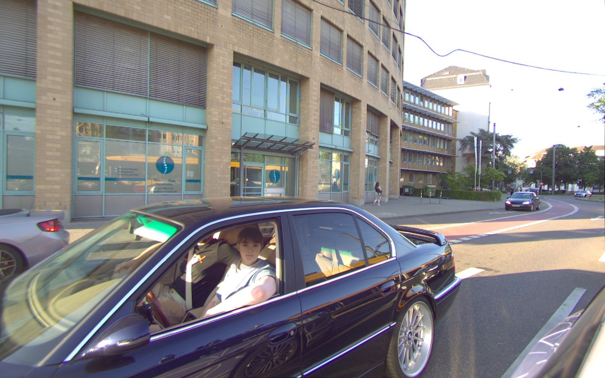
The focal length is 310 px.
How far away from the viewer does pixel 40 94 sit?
9541 mm

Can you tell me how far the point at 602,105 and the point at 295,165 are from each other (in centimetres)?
6160

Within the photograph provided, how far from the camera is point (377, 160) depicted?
2571 cm

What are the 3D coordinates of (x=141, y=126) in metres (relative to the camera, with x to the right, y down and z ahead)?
(-5.94, -2.13, 11.82)

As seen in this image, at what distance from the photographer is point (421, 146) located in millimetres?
51334

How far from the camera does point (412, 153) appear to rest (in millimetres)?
49958

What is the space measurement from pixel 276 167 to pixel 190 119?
15.8 ft

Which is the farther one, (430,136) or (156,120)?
(430,136)

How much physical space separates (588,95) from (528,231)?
2301 inches

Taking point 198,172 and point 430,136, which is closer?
point 198,172

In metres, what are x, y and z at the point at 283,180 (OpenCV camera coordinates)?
(-0.79, -0.24, 16.49)

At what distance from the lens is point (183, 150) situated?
12.8m

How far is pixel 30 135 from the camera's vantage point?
1002cm

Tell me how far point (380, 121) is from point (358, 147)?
5.93 metres

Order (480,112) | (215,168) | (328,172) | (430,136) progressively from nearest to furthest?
(215,168) → (328,172) → (430,136) → (480,112)

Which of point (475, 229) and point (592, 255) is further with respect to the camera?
point (475, 229)

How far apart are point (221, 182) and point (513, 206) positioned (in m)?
23.0

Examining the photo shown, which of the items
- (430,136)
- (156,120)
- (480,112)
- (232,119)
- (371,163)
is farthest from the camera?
(480,112)

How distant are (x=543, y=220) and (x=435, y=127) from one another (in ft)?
137

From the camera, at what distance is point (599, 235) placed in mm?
10597

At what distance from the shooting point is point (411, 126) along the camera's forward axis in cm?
4789

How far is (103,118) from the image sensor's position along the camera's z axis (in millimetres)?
11122

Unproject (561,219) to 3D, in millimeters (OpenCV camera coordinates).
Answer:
(13405, 1671, 15963)
